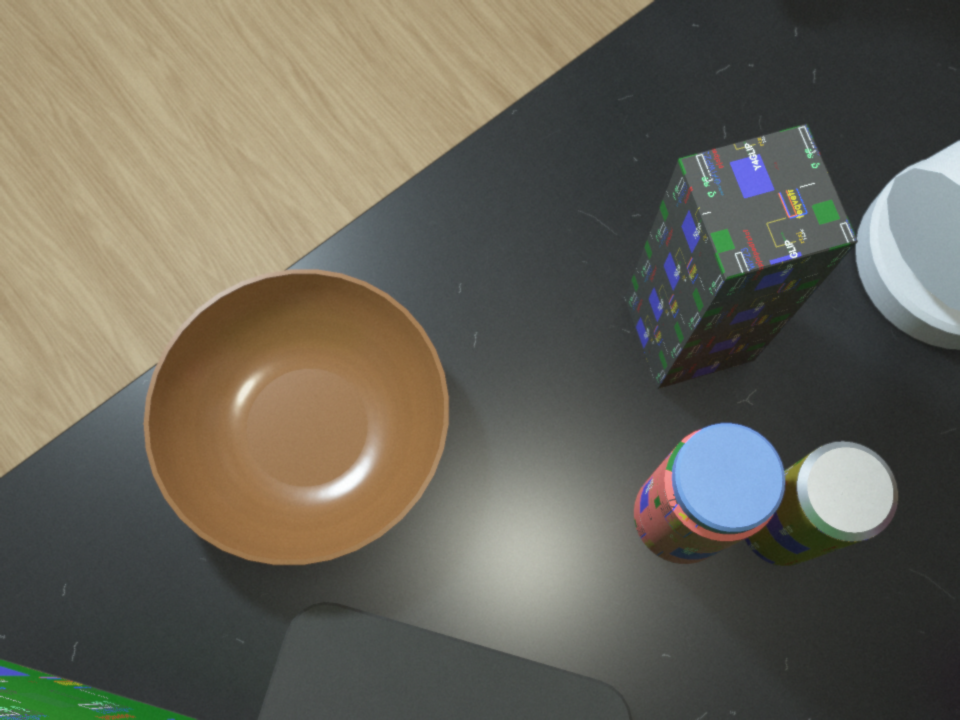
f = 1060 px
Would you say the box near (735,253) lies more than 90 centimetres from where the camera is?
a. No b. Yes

a. No

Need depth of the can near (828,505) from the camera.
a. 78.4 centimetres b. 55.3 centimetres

b. 55.3 centimetres

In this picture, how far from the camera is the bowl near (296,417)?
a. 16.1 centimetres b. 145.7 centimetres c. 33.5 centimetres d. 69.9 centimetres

d. 69.9 centimetres

